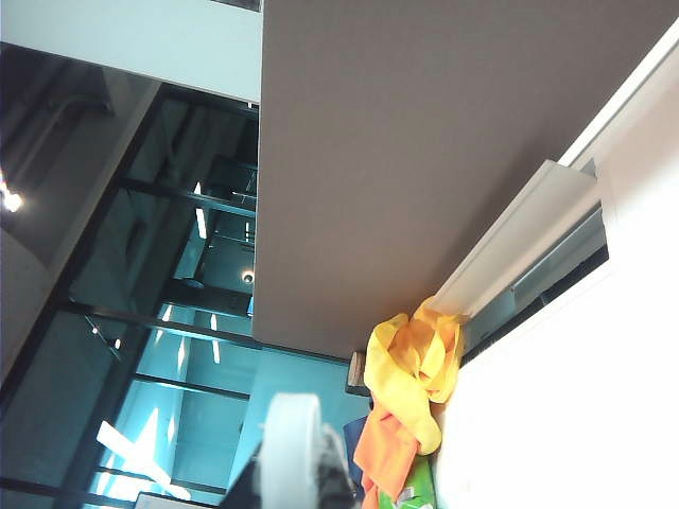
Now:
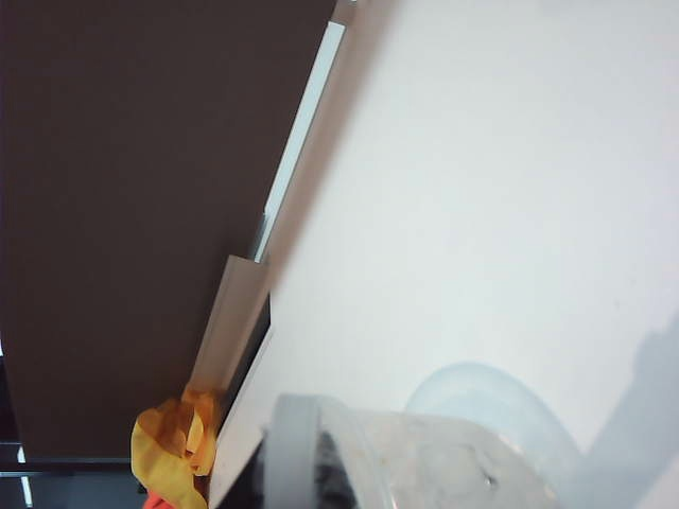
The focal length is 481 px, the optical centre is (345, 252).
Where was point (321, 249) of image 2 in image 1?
out of view
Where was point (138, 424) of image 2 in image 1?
[375, 336]
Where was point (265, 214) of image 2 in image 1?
[608, 101]
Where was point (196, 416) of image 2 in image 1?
[437, 339]
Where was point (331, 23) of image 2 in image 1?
out of view
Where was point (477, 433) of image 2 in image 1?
out of view
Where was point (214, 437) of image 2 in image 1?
[458, 366]
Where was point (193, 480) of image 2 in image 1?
[429, 406]
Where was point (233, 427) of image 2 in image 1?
[501, 366]
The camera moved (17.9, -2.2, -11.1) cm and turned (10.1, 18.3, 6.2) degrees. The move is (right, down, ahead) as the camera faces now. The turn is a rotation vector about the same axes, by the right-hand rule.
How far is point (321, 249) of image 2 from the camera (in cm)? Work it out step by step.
Same point in image 1: out of view, so can't triangulate
Estimated depth ≈ 44.8 cm
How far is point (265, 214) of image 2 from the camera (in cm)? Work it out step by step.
Same point in image 1: (608, 101)
Lens distortion: small
Corrected for the turn = (608, 101) rotated by (-10.1, -18.3, -6.2) degrees = (416, 185)
Disparity in x = 416 - 265 = 151 px
Pixels from centre = 416 - 345 = 71 px
Depth = (focal length * move right - pixels from centre * move ahead) / disparity = (481 * 17.9 - 71 * (-11.1)) / 151 = (8609.9 - (-788.1)) / 151 = 9398 / 151 = 62.2 cm
